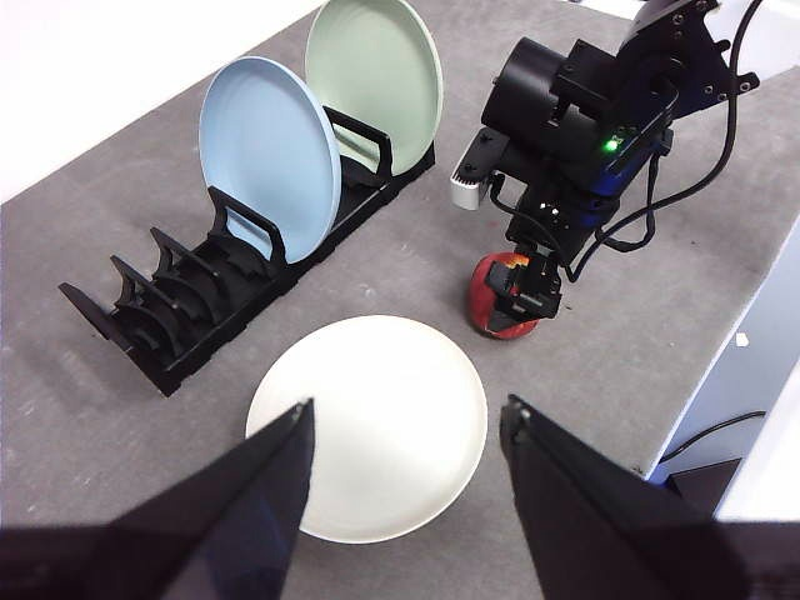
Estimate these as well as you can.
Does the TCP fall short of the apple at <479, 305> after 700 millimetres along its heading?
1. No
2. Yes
1
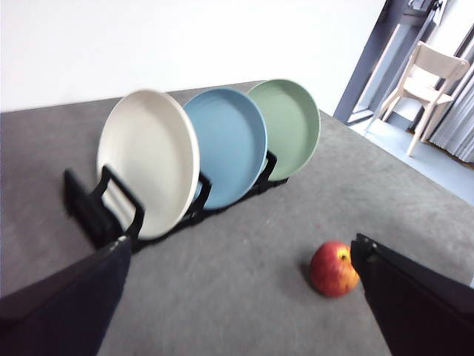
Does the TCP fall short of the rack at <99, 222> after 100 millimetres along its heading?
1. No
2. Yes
2
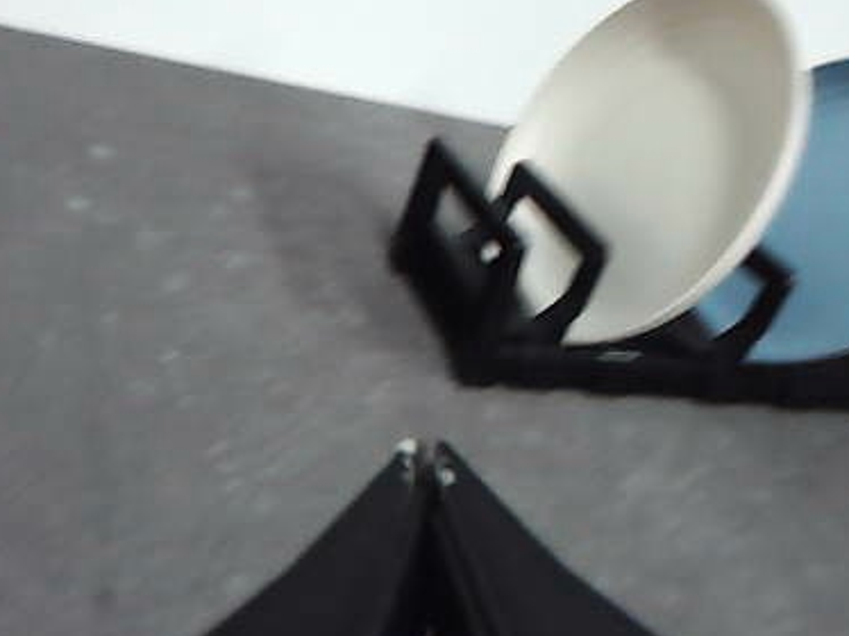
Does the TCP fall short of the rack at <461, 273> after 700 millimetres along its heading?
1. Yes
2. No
2
